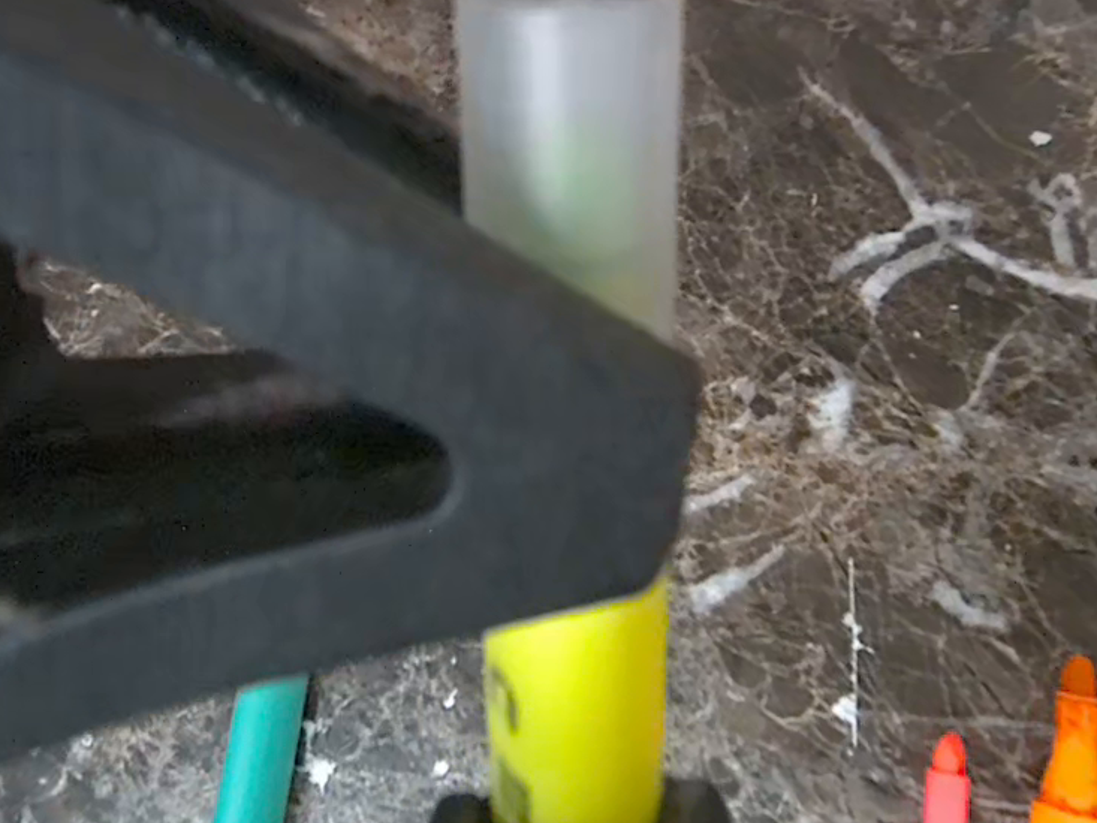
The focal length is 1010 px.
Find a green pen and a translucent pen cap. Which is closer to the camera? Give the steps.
Green pen: pixel (258, 793), depth ≈ 21.9 cm
Translucent pen cap: pixel (567, 59), depth ≈ 7.3 cm
Comparison: 7.3 < 21.9
Closer to the camera: translucent pen cap
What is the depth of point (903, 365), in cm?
22.6
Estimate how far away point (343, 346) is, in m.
0.059
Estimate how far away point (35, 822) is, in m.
0.237
